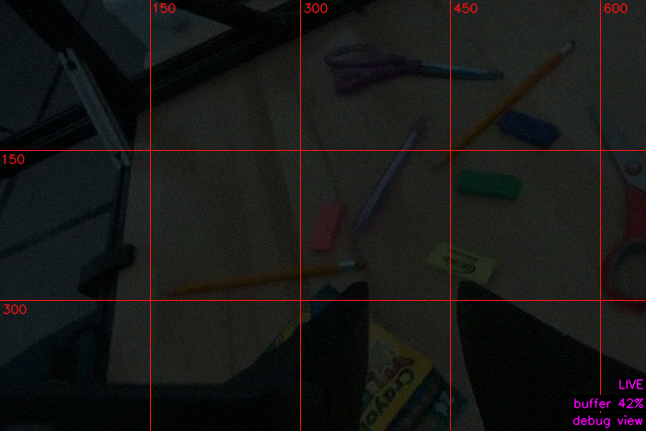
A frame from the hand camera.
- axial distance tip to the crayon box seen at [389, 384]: 95 millimeters
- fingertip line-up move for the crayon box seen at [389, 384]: left: 1 millimeter; down: 113 millimeters
